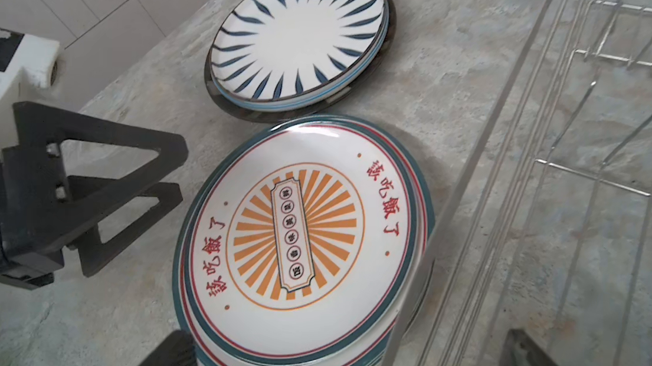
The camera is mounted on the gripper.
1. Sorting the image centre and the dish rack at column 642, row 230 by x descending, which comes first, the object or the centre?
the object
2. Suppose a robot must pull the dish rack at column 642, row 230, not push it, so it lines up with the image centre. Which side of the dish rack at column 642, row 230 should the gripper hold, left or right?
left
